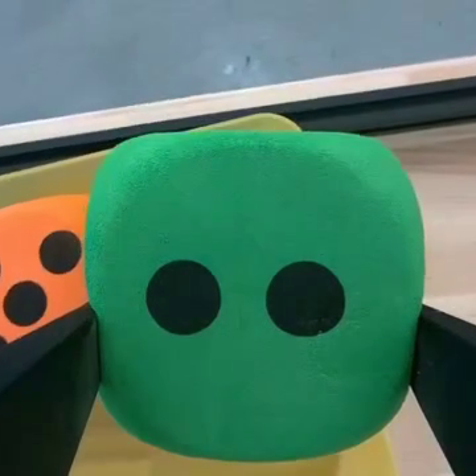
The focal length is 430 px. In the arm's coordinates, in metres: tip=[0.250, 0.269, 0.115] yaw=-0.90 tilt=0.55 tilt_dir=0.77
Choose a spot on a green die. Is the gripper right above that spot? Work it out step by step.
Green die: at (250, 298)
Spot straight below the gripper: (255, 316)
Offset right in the image ≈ -0.002 m
Offset up in the image ≈ 0.004 m
Image right, in the arm's axes = (cos(yaw), sin(yaw)) = (cos(-0.90), sin(-0.90)) = (0.622, -0.783)
Image up, in the arm's axes = (-sin(yaw), cos(yaw)) = (0.783, 0.622)
Move = offset right · image right + offset up · image up = -0.002 · (0.622, -0.783) + 0.004 · (0.783, 0.622) = (0.002, 0.004) m
New position = tip + move = (0.250, 0.269) + (0.002, 0.004) = (0.252, 0.273) m
Length of the move = √(0.002² + 0.004²) = 0.004 m
Lined up (within 0.02 m)? 0.004 < 0.02, so yes
